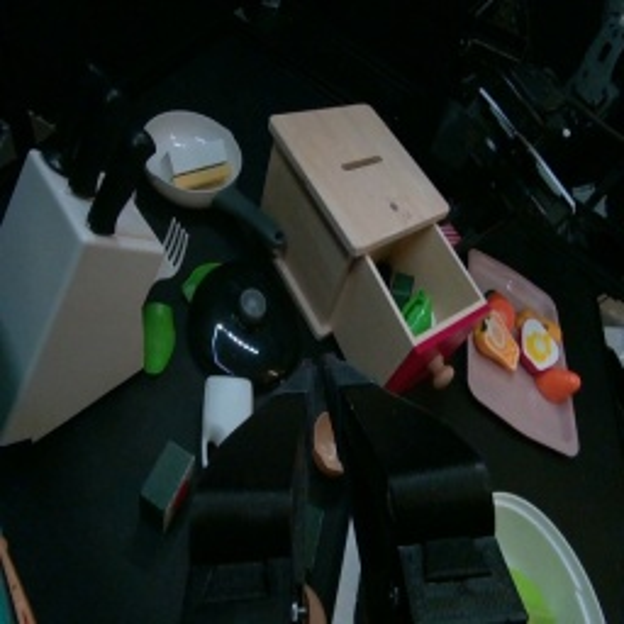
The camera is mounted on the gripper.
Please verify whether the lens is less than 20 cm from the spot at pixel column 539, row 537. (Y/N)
N
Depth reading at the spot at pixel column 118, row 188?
approximately 25.4 cm
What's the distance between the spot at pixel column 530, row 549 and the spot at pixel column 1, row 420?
approximately 49.6 cm
